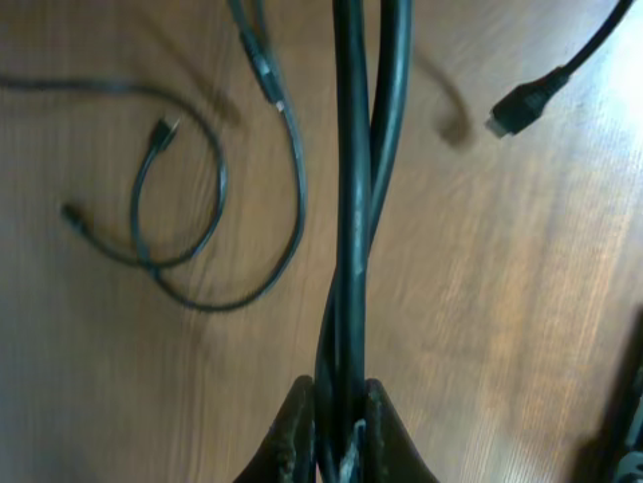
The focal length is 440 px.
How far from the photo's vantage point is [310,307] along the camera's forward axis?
34.4cm

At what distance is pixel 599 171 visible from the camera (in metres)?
0.27

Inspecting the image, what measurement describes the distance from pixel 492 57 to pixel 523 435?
0.28 m

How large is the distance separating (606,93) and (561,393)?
0.21 m

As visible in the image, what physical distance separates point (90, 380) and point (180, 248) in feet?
0.54

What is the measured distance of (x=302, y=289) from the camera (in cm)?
34.2

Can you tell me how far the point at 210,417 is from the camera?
389 millimetres

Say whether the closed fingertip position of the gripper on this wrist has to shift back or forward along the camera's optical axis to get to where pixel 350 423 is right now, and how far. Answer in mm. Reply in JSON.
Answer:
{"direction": "back", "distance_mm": 24}

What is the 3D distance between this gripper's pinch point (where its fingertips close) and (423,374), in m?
0.26

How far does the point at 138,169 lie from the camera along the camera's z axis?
1.160 ft

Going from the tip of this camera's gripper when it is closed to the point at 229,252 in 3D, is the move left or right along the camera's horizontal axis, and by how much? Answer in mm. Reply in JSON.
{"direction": "left", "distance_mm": 78}

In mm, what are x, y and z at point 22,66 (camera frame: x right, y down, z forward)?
(-239, -140, 359)

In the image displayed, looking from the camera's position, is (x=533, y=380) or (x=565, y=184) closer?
(x=565, y=184)

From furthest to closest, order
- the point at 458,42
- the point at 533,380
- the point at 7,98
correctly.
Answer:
the point at 7,98 → the point at 533,380 → the point at 458,42

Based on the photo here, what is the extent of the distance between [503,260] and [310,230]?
0.465ft

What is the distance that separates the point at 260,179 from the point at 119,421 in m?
0.27

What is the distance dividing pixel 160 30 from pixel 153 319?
231 mm

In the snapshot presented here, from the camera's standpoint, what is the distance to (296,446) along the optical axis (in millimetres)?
64

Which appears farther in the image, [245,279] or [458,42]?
[245,279]

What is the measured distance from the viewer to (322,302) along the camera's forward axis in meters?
0.34

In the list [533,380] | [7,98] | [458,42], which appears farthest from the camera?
[7,98]

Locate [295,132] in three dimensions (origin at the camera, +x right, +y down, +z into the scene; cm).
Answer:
(-1.9, -7.9, 31.6)

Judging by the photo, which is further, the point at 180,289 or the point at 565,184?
the point at 180,289

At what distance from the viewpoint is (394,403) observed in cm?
34.5

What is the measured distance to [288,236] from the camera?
335 mm

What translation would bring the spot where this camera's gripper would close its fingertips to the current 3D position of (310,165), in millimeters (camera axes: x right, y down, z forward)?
(-13, -90, 225)

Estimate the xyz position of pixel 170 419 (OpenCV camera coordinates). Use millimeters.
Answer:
(-136, 160, 400)
